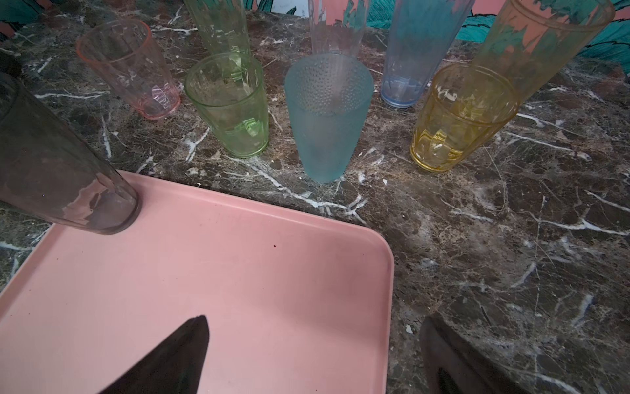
<question>A tool is carried from the frosted teal tumbler at x=326, y=140 straight over to the tall amber tumbler at x=539, y=33. Does it head left or right in the picture?</question>
<answer>right</answer>
<question>If you flipped this picture across its horizontal axis, on which side of the tall amber tumbler at x=539, y=33 would the frosted teal tumbler at x=326, y=140 be: left or right?</question>
<answer>left</answer>
